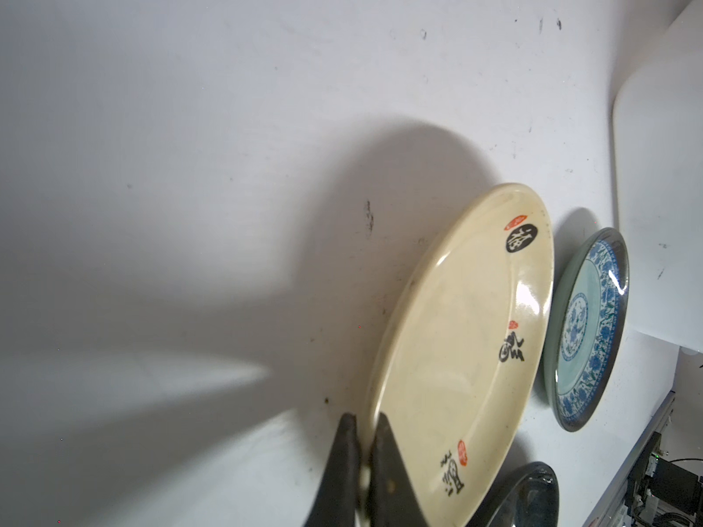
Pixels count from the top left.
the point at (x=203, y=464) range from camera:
3 inches.
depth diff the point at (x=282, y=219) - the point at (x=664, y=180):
-5 inches.
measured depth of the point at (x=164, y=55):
3 inches.
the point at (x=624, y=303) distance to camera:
10 inches.
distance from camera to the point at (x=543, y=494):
8 inches.
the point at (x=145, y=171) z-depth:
3 inches.
